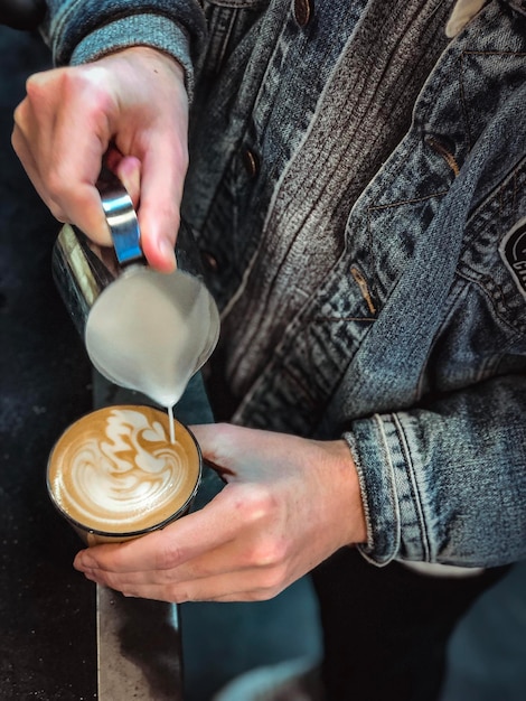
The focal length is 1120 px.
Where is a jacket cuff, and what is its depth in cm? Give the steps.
Location: (388, 492)
Edges: (374, 416), (403, 559)
Span in the image = sqrt((403 - 374)^2 + (559 - 416)^2) = 146 px
True span: about 8.6 cm
Distance = focal length * true span / span in the image = 1120 * 8.6 / 146 = 66.0 cm
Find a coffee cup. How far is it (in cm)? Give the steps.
Location: (123, 473)
Edges: (48, 493), (199, 451)
Span in the image = sqrt((199 - 48)^2 + (493 - 451)^2) = 157 px
True span: about 9.1 cm
Distance = focal length * true span / span in the image = 1120 * 9.1 / 157 = 64.9 cm
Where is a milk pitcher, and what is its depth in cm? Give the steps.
Location: (135, 304)
Edges: (97, 183), (182, 391)
Span in the image = sqrt((182 - 97)^2 + (391 - 183)^2) = 225 px
True span: about 11.4 cm
Distance = focal length * true span / span in the image = 1120 * 11.4 / 225 = 56.7 cm
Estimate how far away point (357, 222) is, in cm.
65.9
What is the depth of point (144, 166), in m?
0.58
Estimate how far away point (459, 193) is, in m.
0.60
